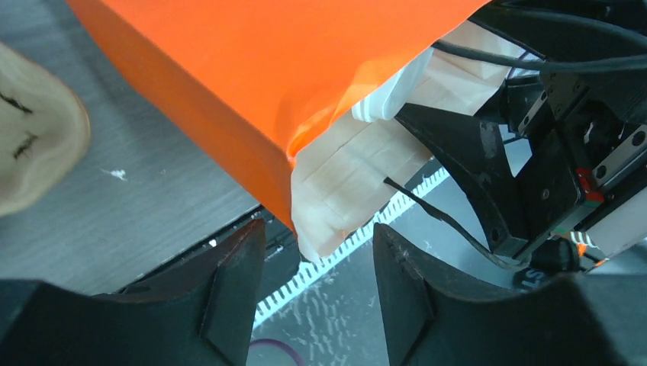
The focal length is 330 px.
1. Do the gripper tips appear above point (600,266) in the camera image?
yes
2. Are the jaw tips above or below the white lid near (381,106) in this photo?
below
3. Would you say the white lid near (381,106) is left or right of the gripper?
right
